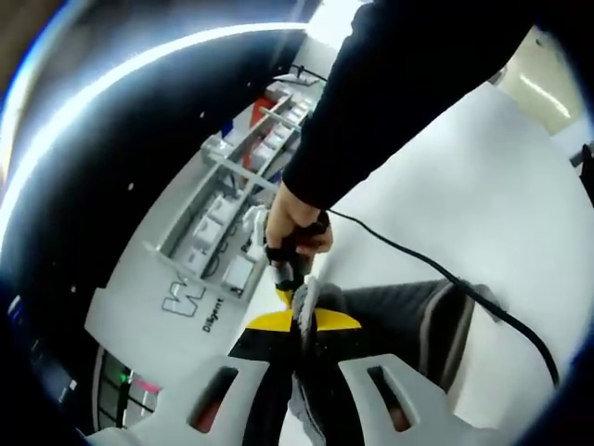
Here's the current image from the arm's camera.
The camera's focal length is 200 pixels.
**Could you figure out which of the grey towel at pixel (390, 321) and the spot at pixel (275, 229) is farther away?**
I'd go with the spot at pixel (275, 229).

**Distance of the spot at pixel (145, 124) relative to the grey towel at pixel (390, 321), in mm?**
Somewhere around 2805 mm.

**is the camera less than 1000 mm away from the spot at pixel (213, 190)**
No

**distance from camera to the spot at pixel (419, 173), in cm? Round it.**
The depth is 23 cm.

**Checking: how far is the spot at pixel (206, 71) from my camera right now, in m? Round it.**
Approximately 2.06 m.

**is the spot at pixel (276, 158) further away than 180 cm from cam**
Yes

